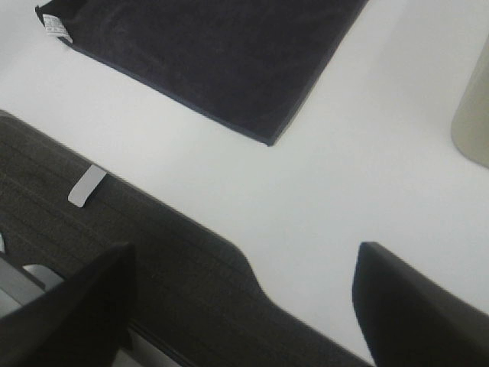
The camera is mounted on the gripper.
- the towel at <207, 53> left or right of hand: left
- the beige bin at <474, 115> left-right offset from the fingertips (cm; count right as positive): +19.6
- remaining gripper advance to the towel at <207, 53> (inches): 13.7
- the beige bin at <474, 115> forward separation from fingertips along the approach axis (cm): 21.2
